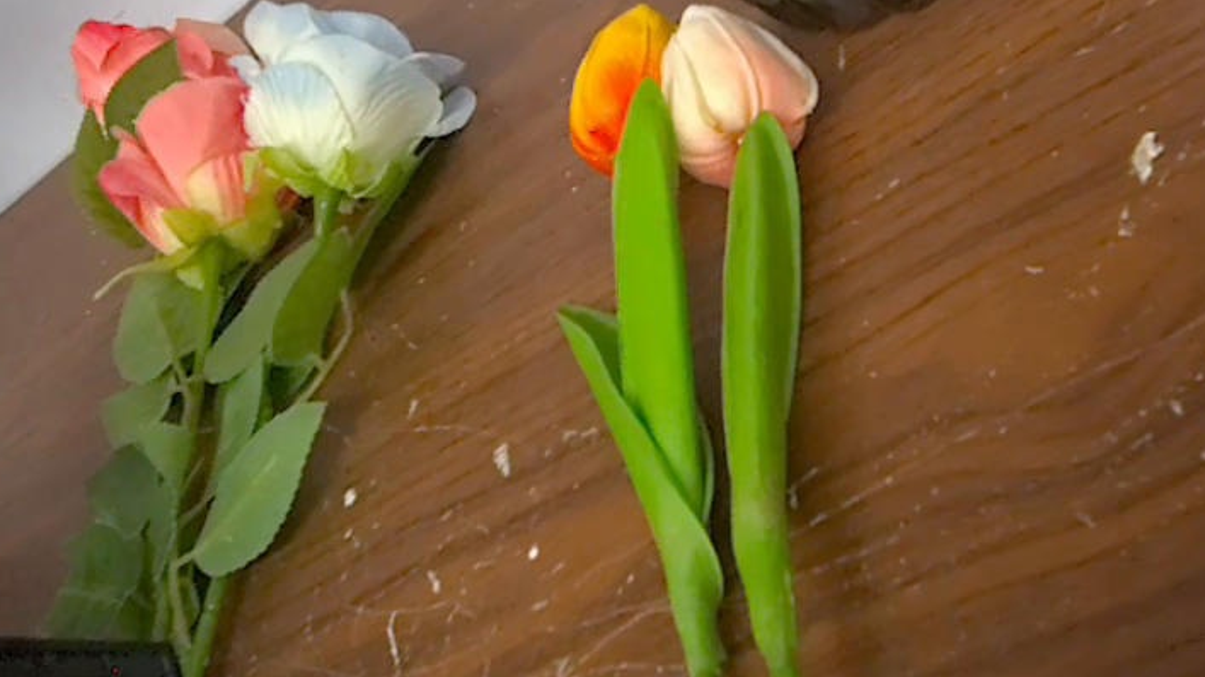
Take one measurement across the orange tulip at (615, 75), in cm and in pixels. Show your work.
True size: about 4.3 cm
Endpoints: (579, 154), (647, 7)
Size in the image = sqrt((647 - 579)^2 + (154 - 7)^2) = 162 px
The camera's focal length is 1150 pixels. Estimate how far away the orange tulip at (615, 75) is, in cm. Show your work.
Distance = focal length * true size / size in the image = 1150 * 4.3 / 162 = 30.5 cm
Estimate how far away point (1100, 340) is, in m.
0.213
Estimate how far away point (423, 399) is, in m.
0.328
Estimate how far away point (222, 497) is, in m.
0.326
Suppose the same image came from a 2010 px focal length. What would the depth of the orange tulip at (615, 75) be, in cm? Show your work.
Distance = focal length * true size / size in the image = 2010 * 4.3 / 162 = 53.4 cm
